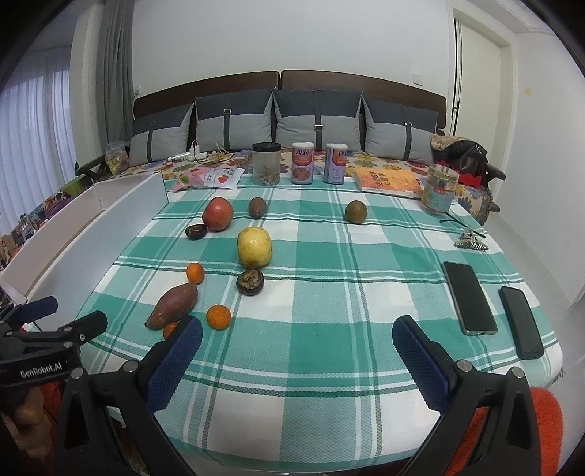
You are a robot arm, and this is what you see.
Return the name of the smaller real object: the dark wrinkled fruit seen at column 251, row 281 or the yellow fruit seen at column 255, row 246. the dark wrinkled fruit
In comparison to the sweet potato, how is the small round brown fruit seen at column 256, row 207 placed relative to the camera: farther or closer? farther
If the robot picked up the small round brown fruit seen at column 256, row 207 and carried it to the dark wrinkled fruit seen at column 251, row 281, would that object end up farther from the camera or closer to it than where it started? closer
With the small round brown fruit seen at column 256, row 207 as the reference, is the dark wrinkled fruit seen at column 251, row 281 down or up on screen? down
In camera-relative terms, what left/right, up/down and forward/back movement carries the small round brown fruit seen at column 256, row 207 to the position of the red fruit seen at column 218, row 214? left: 6.5 cm, down: 2.2 cm, back: 5.7 cm
